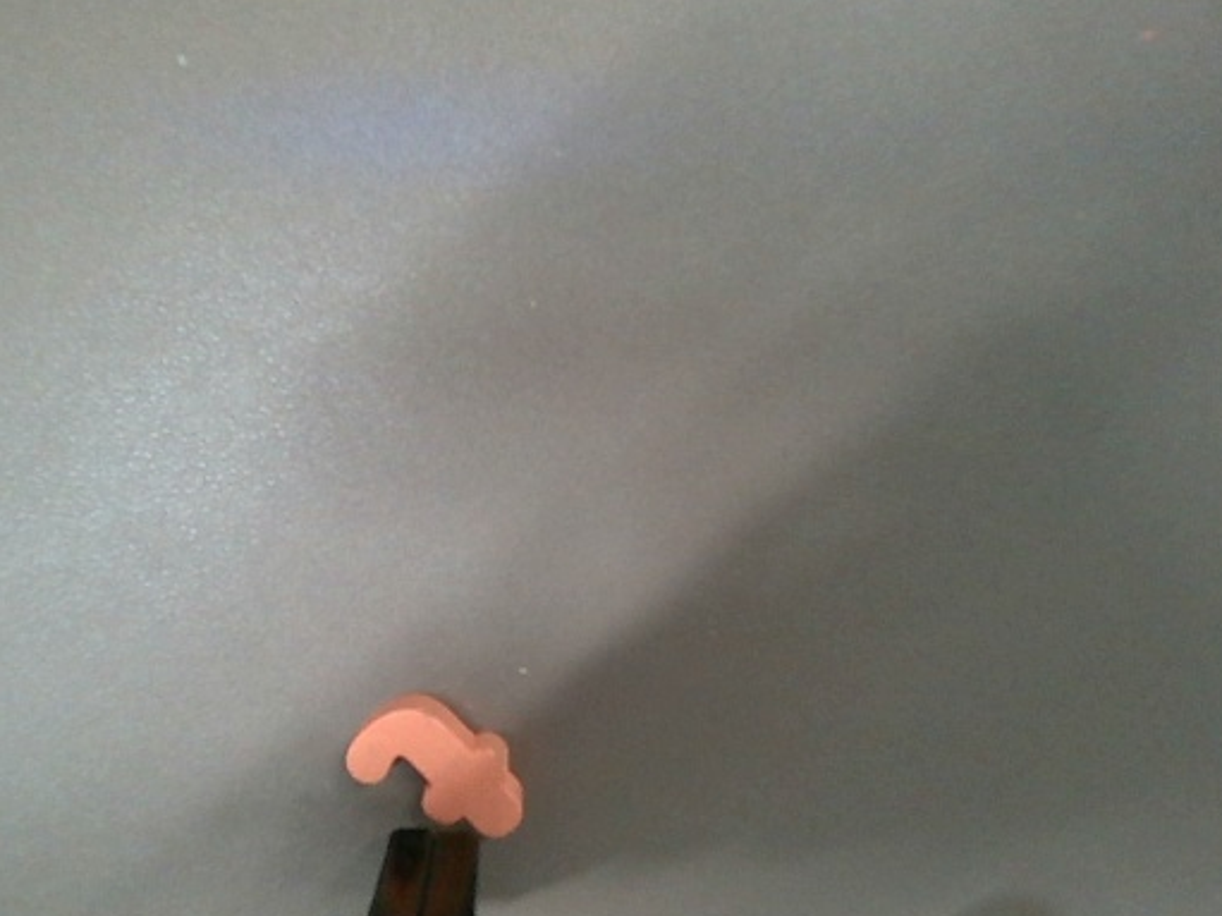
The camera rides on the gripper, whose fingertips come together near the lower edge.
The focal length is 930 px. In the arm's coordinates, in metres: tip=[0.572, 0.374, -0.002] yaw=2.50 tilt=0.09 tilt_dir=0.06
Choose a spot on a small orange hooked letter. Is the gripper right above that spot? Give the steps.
Small orange hooked letter: at (436, 771)
Spot straight below the gripper: (440, 878)
Error right in the image ≈ 0.001 m
Error up in the image ≈ 0.024 m
Image right, in the arm's axes = (cos(yaw), sin(yaw)) = (cos(2.50), sin(2.50)) = (-0.801, 0.598)
Image up, in the arm's axes = (-sin(yaw), cos(yaw)) = (-0.598, -0.801)
Move = error right × image right + error up × image up = 0.001 × (-0.801, 0.598) + 0.024 × (-0.598, -0.801) = (-0.015, -0.019) m
Target = tip + move = (0.572, 0.374) + (-0.015, -0.019) = (0.557, 0.355) m
Distance to move = √((-0.015)² + (-0.019)²) = 0.024 m
Lined up (within 0.02 m)? 0.024 ≥ 0.02, so no
